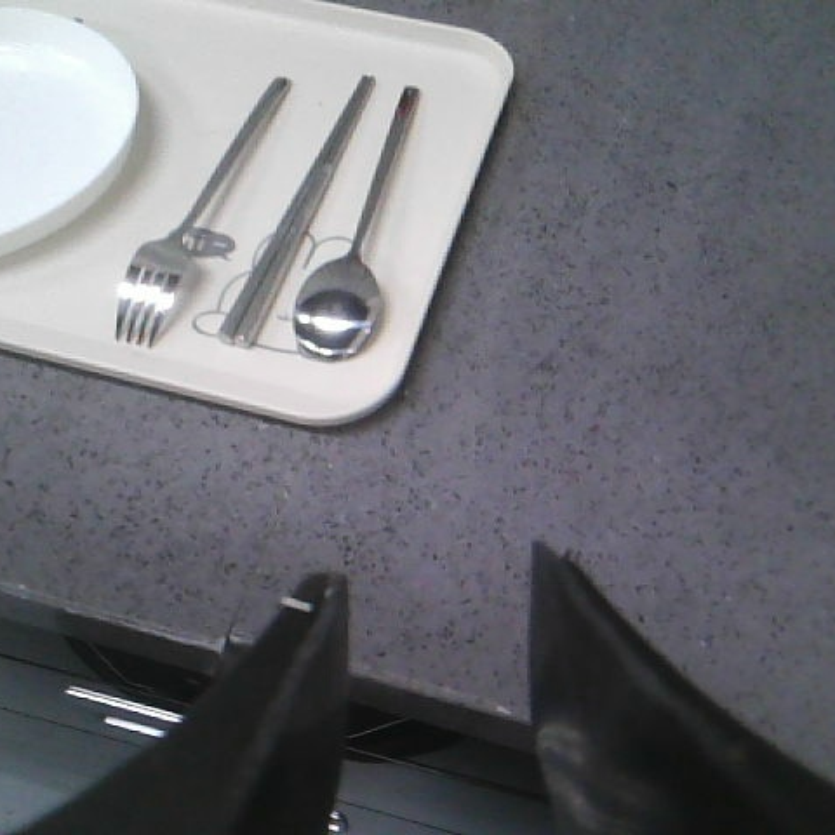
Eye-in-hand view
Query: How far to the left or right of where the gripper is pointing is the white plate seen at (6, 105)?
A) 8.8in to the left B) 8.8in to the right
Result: A
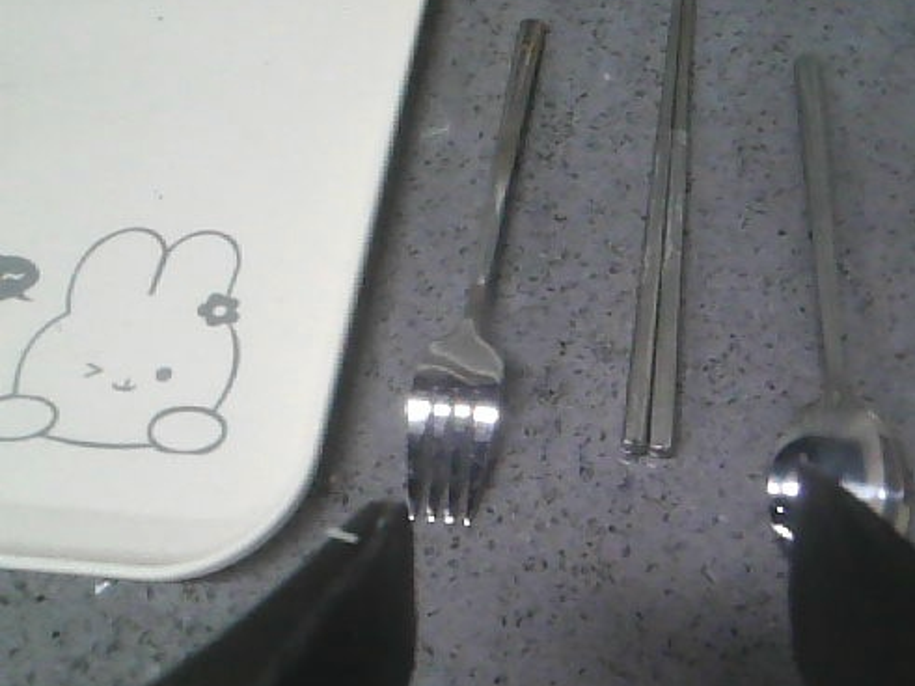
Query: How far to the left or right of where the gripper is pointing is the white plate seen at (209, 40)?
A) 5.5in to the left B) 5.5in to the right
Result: A
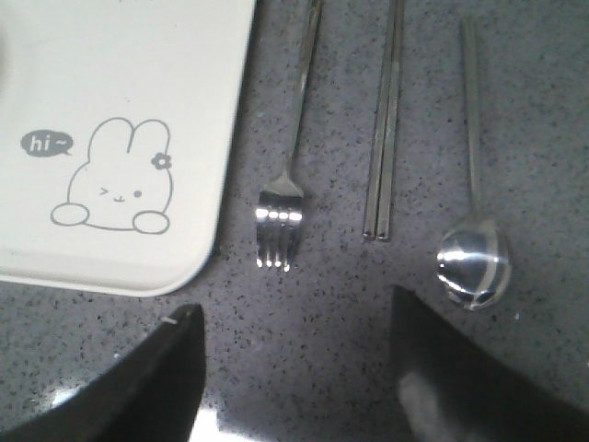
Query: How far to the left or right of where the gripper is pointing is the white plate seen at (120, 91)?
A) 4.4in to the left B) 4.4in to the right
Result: A
